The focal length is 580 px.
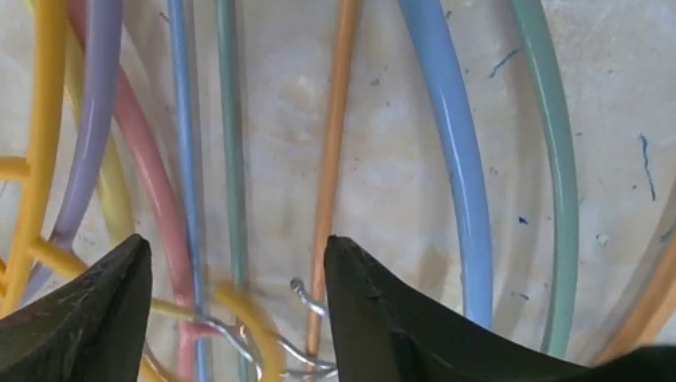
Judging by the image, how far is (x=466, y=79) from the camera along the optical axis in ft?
0.579

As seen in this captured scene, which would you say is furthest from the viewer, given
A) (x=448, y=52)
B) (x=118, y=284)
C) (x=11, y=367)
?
(x=448, y=52)

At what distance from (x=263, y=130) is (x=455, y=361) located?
0.430 ft

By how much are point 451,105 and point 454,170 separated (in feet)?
0.062

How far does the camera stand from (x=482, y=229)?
0.541ft

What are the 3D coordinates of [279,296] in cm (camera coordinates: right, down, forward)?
(-2.4, 4.3, 23.5)

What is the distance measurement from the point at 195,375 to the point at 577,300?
0.166 metres

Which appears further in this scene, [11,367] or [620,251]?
[620,251]

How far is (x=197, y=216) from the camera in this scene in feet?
0.707

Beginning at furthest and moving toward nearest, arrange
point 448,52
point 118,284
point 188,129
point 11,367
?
point 188,129, point 448,52, point 118,284, point 11,367

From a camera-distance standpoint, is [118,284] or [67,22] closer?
[118,284]

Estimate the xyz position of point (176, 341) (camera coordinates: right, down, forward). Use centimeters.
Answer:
(-7.4, 6.8, 25.9)

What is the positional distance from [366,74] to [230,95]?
0.146ft

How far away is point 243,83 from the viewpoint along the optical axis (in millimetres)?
183

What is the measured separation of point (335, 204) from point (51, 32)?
0.109 metres

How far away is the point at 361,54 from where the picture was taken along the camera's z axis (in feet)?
0.574

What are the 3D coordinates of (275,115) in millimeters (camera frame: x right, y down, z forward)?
(-21, -25, 189)

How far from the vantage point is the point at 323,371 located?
0.844 feet

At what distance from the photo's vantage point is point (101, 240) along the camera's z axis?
0.229 metres

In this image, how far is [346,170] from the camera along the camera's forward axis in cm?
19.8

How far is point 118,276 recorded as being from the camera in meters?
0.107
